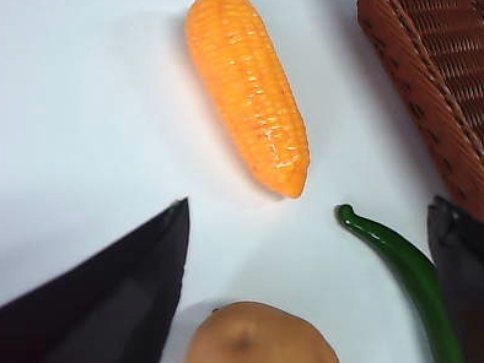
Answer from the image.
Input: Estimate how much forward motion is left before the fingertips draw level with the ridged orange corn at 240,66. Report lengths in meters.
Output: About 0.187 meters, forward only.
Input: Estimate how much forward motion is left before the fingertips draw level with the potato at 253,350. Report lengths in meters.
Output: About 0.059 meters, forward only.
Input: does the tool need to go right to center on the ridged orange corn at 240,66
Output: No
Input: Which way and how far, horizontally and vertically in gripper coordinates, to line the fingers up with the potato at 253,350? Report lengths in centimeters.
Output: Shift 2.2 centimeters to the left and 9.8 centimeters down.
